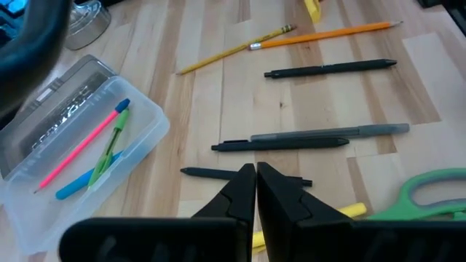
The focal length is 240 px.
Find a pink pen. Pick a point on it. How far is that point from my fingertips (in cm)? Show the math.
Where the fingertips would meet: pixel (256, 174), depth ≈ 11.0 cm
Pink pen: pixel (124, 104), depth ≈ 35.0 cm
Forward = object depth − fingertip depth = 35.0 − 11.0 = 24.0 cm
Right of the fingertips ≈ -17.5 cm
Down from the fingertips ≈ -6.2 cm
Straight-line distance = √(forward² + right² + down²) = √(24.0² + (-17.5)² + (-6.2)²) = 30.3 cm
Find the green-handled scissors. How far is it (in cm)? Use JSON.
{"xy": [406, 210], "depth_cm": 18.5}
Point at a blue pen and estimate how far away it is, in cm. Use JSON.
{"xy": [80, 183], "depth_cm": 29.9}
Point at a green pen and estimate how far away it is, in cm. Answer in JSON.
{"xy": [103, 164], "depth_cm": 28.9}
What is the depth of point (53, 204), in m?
0.31
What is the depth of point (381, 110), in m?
0.24
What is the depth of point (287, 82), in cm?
29.2
